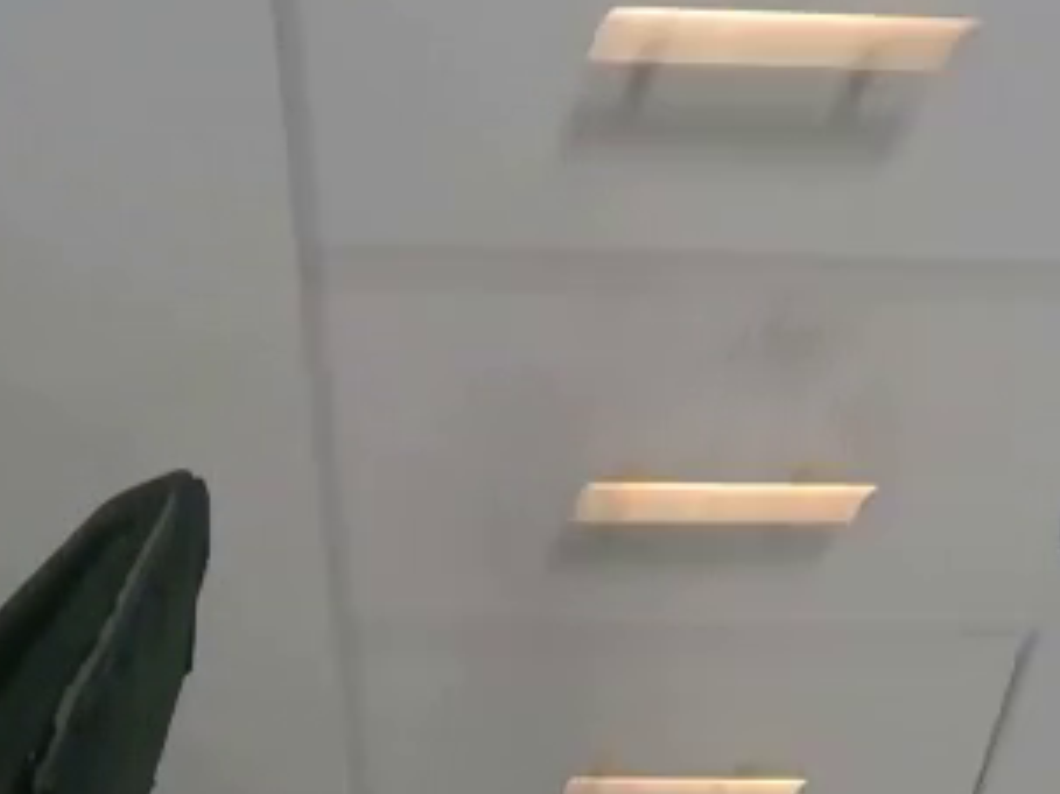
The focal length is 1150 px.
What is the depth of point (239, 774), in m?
0.758
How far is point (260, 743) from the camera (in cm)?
73.9
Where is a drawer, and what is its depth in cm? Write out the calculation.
Location: (516, 708)
Edge pixels: (368, 746), (980, 752)
Span in the image = sqrt((980 - 368)^2 + (752 - 746)^2) = 612 px
Real span: about 40.1 cm
Depth = focal length * real span / span in the image = 1150 * 40.1 / 612 = 75.4 cm
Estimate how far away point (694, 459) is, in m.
0.608
